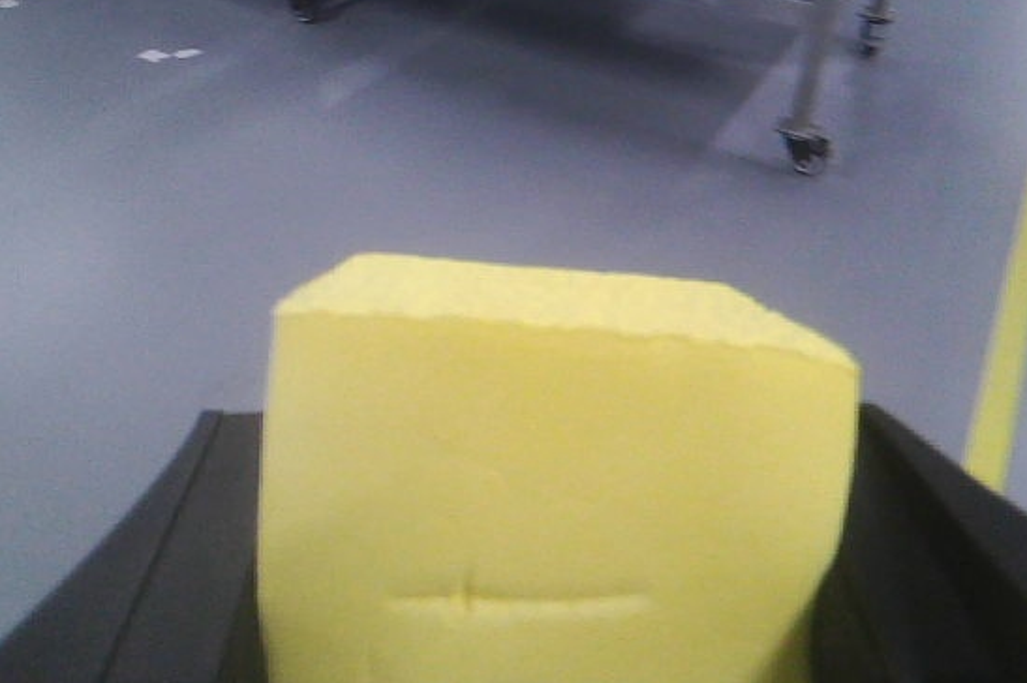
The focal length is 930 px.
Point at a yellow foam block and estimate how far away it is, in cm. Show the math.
Location: (549, 477)
Edges: (261, 476), (851, 476)
Size in pixels = 851 - 261 = 590 px
Physical size ≈ 5.6 cm
Depth = focal length × physical size / size in pixels = 930 × 5.6 / 590 = 8.8 cm
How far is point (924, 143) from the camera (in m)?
2.084
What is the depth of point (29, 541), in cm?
124.9
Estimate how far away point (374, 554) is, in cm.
8.5
